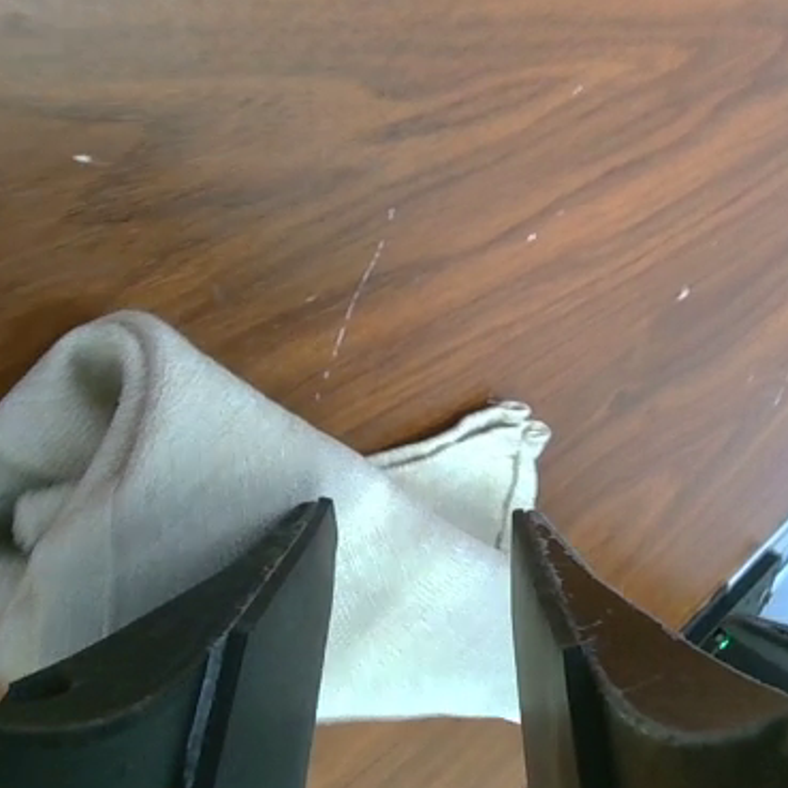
Input: Say whether the arm needs to shift left or right to align with the cloth at (133, 462).
Output: left
Input: I'd like the distance from the camera to the cloth at (133, 462). Answer in cm.
Output: roughly 11.7 centimeters
